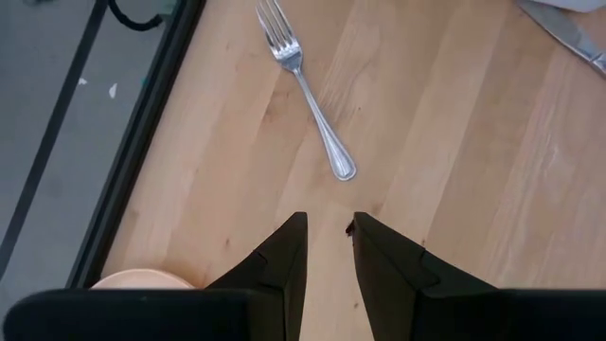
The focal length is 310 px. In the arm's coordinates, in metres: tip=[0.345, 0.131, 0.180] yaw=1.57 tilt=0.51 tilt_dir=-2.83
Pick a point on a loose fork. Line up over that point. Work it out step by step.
Loose fork: pixel (308, 90)
Going straight down, the gripper lands at: (350, 220)
Offset right in the picture ≈ -0.039 m
Offset up in the picture ≈ 0.126 m
Picture right, in the arm's axes = (cos(yaw), sin(yaw)) = (cos(1.57), sin(1.57)) = (0.001, 1.000)
Picture up, in the arm's axes = (-sin(yaw), cos(yaw)) = (-1.000, 0.001)
Move = offset right × picture right + offset up × picture up = -0.039 × (0.001, 1.000) + 0.126 × (-1.000, 0.001) = (-0.126, -0.039) m
New position = tip + move = (0.345, 0.131) + (-0.126, -0.039) = (0.219, 0.092) m
Distance to move = √((-0.126)² + (-0.039)²) = 0.132 m
Lined up to begin with (within 0.02 m)? 0.132 ≥ 0.02, so no
